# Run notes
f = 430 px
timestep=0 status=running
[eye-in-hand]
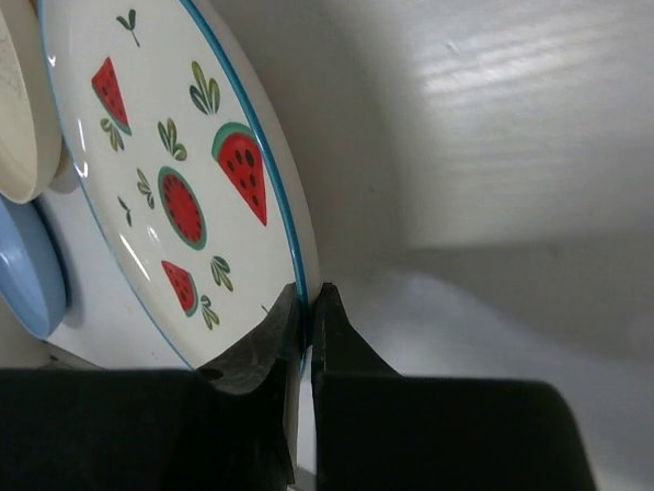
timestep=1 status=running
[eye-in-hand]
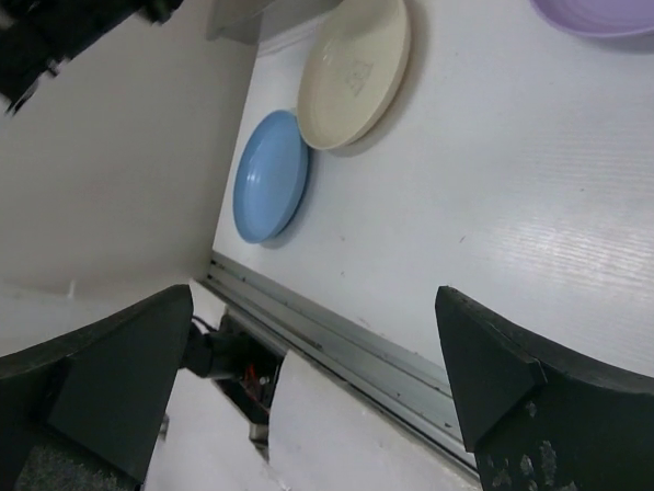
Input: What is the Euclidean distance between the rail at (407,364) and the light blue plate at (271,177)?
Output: ~369 mm
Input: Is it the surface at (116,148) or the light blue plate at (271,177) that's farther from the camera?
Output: the surface at (116,148)
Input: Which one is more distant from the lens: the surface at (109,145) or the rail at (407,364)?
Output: the surface at (109,145)
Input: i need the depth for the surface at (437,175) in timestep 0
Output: ~129 mm
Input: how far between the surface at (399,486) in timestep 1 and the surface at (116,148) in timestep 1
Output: ~686 mm
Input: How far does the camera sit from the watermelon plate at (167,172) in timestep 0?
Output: ~203 mm
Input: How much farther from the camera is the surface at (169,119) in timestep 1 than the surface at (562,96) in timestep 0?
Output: 683 mm
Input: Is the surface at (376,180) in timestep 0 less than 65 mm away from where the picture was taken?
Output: nope
